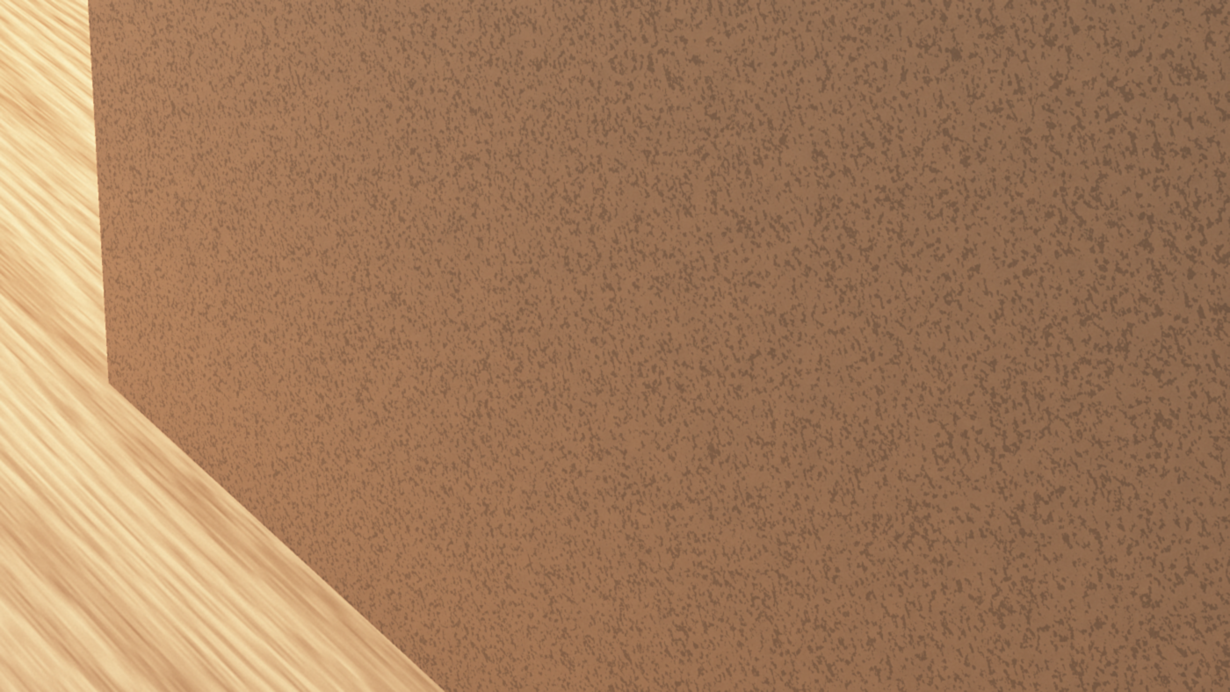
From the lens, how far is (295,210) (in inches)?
16.55

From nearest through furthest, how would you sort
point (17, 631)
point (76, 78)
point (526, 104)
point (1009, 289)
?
point (1009, 289) → point (526, 104) → point (17, 631) → point (76, 78)

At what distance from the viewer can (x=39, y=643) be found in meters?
0.42

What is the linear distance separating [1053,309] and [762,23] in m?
0.05

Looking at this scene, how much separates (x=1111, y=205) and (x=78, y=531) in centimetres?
23.8

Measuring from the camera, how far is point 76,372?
50.5 cm

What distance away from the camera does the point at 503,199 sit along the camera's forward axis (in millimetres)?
367

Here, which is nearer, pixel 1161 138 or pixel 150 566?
pixel 1161 138

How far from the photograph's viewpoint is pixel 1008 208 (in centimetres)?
28.2

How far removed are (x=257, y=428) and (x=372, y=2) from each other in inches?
3.81

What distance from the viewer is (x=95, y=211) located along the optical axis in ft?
1.87

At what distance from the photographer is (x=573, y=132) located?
34.8 cm

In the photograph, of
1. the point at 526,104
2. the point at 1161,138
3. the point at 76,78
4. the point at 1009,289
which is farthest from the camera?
the point at 76,78

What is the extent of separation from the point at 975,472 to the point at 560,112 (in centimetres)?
8.3

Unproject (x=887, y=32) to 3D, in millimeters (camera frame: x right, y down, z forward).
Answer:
(30, -34, 291)

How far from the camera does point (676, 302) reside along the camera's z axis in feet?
1.11

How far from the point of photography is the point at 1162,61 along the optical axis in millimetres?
259

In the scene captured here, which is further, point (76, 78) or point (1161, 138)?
point (76, 78)

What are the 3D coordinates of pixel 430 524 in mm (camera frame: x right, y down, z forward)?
(-28, 27, 408)

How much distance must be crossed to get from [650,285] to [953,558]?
60 millimetres

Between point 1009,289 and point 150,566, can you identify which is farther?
point 150,566

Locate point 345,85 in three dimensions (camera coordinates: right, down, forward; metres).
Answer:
(-0.040, -0.039, 0.397)
